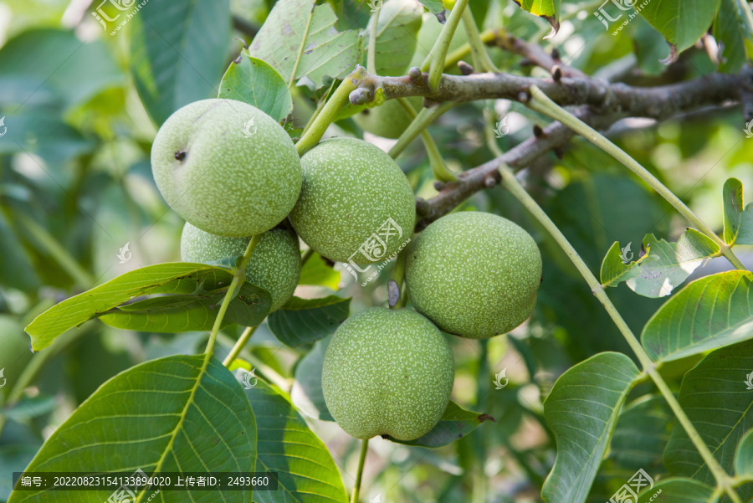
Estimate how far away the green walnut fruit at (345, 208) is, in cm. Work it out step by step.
Opposite edges: (355, 137), (356, 263)
Actual size: about 3.7 cm
Apparent size = sqrt((356 - 355)^2 + (263 - 137)^2) = 126 px
Focal length: about 1700 px
Depth = focal length * actual size / apparent size = 1700 * 3.7 / 126 = 49.9 cm
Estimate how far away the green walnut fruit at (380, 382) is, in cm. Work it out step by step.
Opposite edges: (401, 308), (401, 440)
Actual size: about 3.9 cm
Apparent size = 440 - 308 = 132 px
Depth = focal length * actual size / apparent size = 1700 * 3.9 / 132 = 50.2 cm
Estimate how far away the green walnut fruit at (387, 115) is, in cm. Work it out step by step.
Opposite edges: (357, 123), (422, 98)
Actual size: about 2.4 cm
Apparent size = sqrt((422 - 357)^2 + (123 - 98)^2) = 70 px
Depth = focal length * actual size / apparent size = 1700 * 2.4 / 70 = 58.3 cm
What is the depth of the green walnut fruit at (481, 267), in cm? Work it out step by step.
Opposite edges: (405, 274), (541, 274)
Actual size: about 4.1 cm
Apparent size = 541 - 405 = 136 px
Depth = focal length * actual size / apparent size = 1700 * 4.1 / 136 = 51.2 cm
